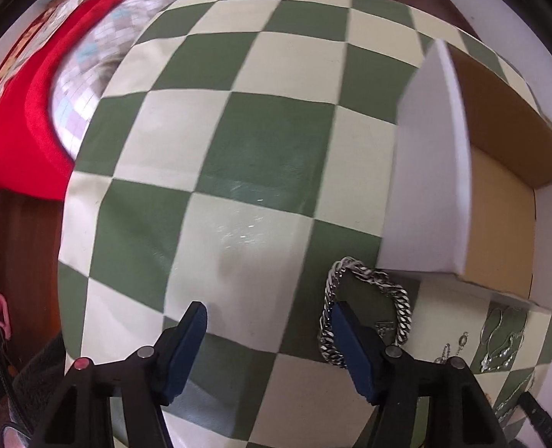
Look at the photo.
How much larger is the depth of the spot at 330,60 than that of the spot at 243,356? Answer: 1.0 in
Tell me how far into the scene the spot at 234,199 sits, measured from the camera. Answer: 5.2 in
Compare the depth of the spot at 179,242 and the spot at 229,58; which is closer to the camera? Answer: the spot at 179,242
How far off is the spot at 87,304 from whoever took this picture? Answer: 5.1 in
